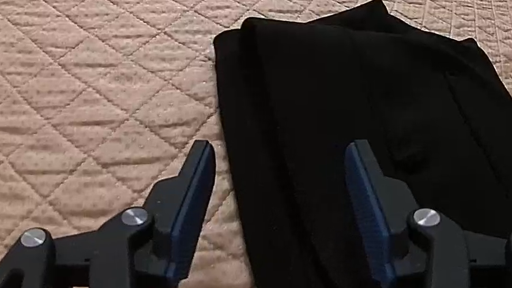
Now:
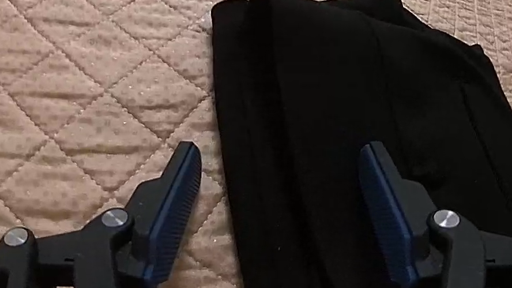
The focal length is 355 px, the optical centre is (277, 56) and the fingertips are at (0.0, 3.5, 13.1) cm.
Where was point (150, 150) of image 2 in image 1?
[169, 159]
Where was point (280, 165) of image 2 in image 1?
[273, 162]
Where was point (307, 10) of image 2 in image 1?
[292, 32]
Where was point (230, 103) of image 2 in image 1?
[232, 117]
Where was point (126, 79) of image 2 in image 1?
[146, 105]
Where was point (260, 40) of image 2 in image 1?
[252, 64]
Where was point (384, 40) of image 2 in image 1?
[366, 49]
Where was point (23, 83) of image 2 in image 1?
[63, 116]
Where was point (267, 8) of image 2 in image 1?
[253, 37]
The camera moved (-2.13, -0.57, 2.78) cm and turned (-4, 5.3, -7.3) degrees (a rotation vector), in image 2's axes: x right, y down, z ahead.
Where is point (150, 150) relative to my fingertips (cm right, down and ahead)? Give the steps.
Match in image 1: (169, 159)
Lens distortion: noticeable, but triangulation still works here
Corrected for the turn = (169, 159) rotated by (4, -5.3, 7.3) degrees = (123, 119)
Shift in y = 119 - 150 = -31 px
Pixels from centre = 119 - 56 = 63 px
Depth = (focal length · move down - pixels from centre · move ahead) / shift = (355 · (-0.57) - 63 · 2.78) / (-31) = (-202.35 - 175.14) / (-31) = -377.49 / (-31) = 12.2 cm
Right of the camera ≈ -4.7 cm
Down from the camera ≈ 3.5 cm
From the fingertips = (right, down, depth) - fingertips = (-4.7, 3.5, 12.2) - (0.0, 3.5, 13.1) = (-4.7, 0.0, -0.9) cm
Between the fingers? maybe
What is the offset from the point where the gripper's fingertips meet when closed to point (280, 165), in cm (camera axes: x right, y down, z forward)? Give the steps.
Match in image 1: (273, 162)
Lens distortion: small
Corrected for the turn = (273, 162) rotated by (4, -5.3, 7.3) degrees = (229, 133)
Shift in x = 229 - 280 = -51 px
Pixels from centre = 229 - 277 = -48 px
Depth = (focal length · move right - pixels from centre · move ahead) / shift = (355 · (-2.13) - (-48) · 2.78) / (-51) = (-756.15 - (-133.44)) / (-51) = -622.71 / (-51) = 12.2 cm
Right of the camera ≈ 0.1 cm
Down from the camera ≈ 3.9 cm
From the fingertips = (right, down, depth) - fingertips = (0.1, 3.9, 12.2) - (0.0, 3.5, 13.1) = (0.1, 0.4, -0.9) cm
Between the fingers? yes
